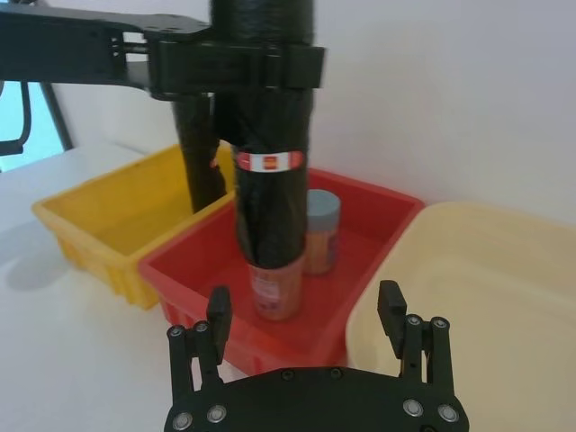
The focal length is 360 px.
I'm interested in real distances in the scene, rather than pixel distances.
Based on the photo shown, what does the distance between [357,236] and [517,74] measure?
0.758ft

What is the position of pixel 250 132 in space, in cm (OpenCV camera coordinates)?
(-1.9, -4.2, 17.9)

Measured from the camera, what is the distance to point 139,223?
475 millimetres

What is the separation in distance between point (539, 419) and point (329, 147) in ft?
1.071

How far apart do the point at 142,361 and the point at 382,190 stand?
0.980 ft

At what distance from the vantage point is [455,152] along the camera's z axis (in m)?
0.362

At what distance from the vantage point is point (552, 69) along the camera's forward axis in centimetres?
29.0

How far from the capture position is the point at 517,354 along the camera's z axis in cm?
30.4

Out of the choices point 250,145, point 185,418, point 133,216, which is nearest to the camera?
point 185,418

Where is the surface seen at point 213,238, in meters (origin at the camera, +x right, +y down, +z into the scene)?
(-0.077, 0.023, 0.367)

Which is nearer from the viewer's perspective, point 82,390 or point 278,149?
point 278,149

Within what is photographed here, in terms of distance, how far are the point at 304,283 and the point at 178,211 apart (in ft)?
0.739

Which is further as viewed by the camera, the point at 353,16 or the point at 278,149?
the point at 353,16

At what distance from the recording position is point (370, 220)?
16.69 inches

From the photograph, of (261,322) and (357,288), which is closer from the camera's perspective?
(357,288)

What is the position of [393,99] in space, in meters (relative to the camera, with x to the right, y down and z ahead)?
(0.111, -0.122, 0.373)

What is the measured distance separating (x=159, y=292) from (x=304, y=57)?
0.208 metres

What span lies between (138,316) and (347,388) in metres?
0.297

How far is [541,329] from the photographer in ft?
1.065

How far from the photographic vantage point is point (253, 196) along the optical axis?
0.201 metres

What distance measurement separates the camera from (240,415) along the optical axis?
0.325 ft

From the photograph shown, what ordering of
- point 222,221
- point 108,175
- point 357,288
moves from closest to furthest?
point 357,288, point 222,221, point 108,175

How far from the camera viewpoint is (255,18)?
151 millimetres
